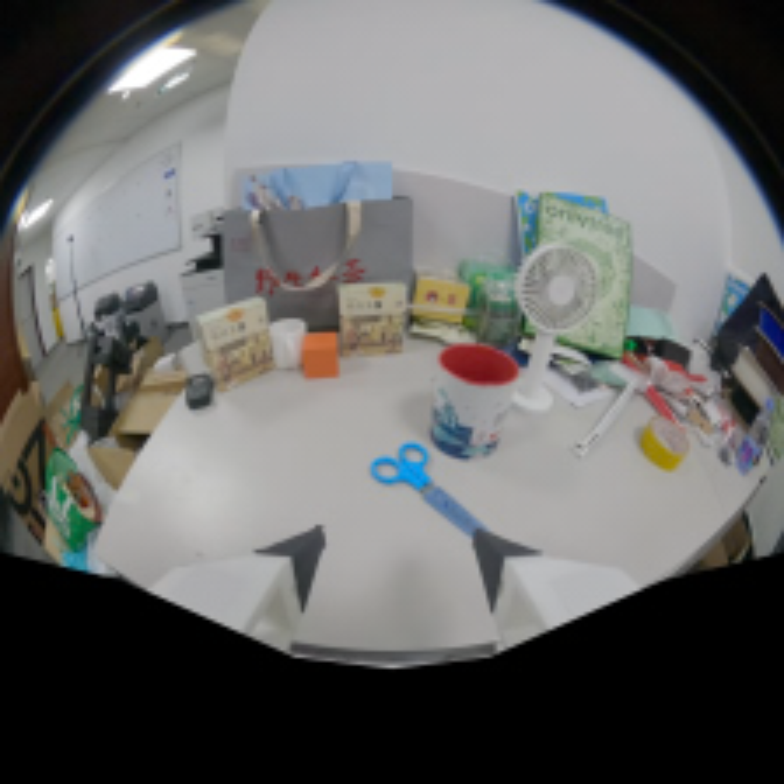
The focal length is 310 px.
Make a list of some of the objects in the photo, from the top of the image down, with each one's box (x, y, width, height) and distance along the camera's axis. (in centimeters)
- green book: [539, 192, 95, 168], 41.0 cm
- gray paper bag: [224, 196, 189, 136], 41.3 cm
- white fan: [514, 245, 84, 168], 29.1 cm
- yellow box: [413, 276, 56, 46], 50.5 cm
- beige cardboard box: [340, 284, 66, 73], 43.7 cm
- beige cardboard box: [196, 298, 77, 94], 37.4 cm
- white mug: [270, 318, 38, 50], 40.4 cm
- orange box: [301, 332, 39, 46], 40.0 cm
- white paper cup: [430, 343, 88, 115], 33.7 cm
- beige cardboard box: [112, 371, 74, 81], 125.6 cm
- black computer mouse: [186, 374, 28, 36], 36.6 cm
- blue scissors: [371, 441, 115, 95], 29.0 cm

